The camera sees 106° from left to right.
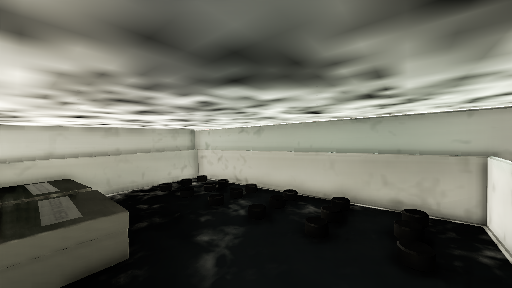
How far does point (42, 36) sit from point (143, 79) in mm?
48

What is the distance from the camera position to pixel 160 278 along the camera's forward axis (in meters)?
0.17

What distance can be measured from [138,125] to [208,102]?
0.33 meters

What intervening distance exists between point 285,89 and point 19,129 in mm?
502

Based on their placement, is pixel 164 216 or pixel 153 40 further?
pixel 164 216

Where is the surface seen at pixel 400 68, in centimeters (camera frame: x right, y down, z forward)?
(7.8, -4.1, 10.5)

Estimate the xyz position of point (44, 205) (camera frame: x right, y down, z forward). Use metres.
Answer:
(-0.236, 0.069, 0.217)

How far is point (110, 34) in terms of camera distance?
6.4 cm

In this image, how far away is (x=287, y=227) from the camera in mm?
258

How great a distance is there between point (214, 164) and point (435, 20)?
0.56 m

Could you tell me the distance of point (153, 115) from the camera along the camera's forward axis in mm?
271

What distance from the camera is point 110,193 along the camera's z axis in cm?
44.6

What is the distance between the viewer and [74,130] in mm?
414

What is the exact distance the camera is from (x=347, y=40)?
0.07m

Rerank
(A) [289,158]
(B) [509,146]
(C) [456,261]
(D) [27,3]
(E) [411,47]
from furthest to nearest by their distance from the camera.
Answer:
1. (A) [289,158]
2. (B) [509,146]
3. (C) [456,261]
4. (E) [411,47]
5. (D) [27,3]

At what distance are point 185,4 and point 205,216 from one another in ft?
0.98

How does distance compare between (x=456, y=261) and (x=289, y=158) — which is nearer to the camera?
(x=456, y=261)

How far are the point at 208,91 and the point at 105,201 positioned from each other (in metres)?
0.20

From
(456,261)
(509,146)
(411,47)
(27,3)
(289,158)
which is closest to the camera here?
(27,3)

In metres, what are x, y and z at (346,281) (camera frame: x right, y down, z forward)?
(0.074, 0.113, 0.159)

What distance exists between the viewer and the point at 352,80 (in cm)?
12.5

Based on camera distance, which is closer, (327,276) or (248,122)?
(327,276)

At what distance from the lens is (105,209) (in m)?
0.20
